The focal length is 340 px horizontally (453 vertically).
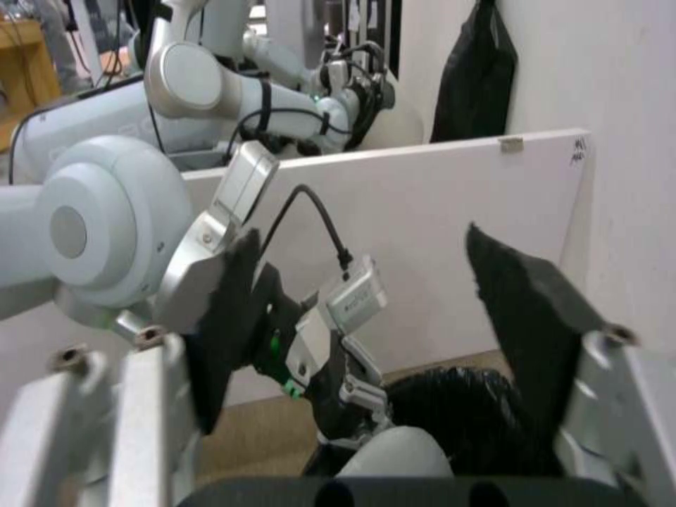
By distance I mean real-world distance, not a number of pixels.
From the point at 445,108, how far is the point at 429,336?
622mm

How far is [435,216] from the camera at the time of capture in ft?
2.151

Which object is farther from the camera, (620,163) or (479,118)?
(479,118)

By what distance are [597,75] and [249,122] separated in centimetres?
67.6

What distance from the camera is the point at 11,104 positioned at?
2166 millimetres

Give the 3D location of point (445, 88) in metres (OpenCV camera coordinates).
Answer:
(0.346, -0.407, 1.095)

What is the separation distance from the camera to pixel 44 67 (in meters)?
2.263

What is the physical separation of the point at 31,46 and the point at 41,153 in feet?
6.776

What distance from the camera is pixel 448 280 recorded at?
0.717m

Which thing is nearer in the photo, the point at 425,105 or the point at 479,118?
the point at 479,118

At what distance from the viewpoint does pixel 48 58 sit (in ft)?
7.433

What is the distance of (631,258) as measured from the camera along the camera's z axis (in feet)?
2.005

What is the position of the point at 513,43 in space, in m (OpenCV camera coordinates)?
(0.447, -0.408, 0.861)

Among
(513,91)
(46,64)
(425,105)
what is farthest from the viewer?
(46,64)

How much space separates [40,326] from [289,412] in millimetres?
470

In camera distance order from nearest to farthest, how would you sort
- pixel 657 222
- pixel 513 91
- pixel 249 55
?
pixel 657 222 < pixel 513 91 < pixel 249 55

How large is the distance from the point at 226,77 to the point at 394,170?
1.080 ft

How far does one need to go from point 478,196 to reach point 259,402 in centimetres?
56.4

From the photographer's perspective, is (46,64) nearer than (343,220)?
No

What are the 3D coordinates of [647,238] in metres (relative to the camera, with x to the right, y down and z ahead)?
(0.533, -0.024, 0.584)

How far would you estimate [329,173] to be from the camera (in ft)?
1.929

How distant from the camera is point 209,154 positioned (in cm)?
106.7

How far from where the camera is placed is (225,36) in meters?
0.835
